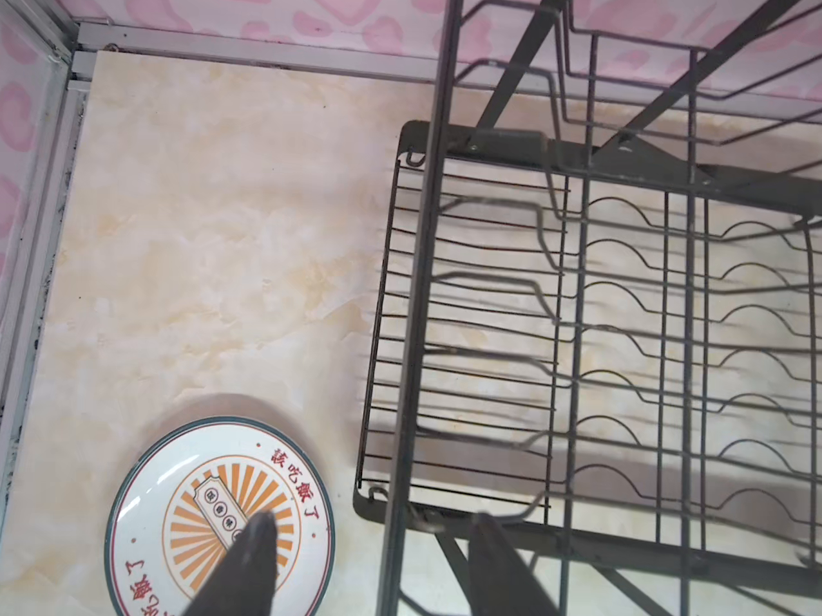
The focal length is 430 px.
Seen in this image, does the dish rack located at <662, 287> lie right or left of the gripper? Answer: Right
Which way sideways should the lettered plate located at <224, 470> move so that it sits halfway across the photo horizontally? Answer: Right
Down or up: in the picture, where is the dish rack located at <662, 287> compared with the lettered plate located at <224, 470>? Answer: Up
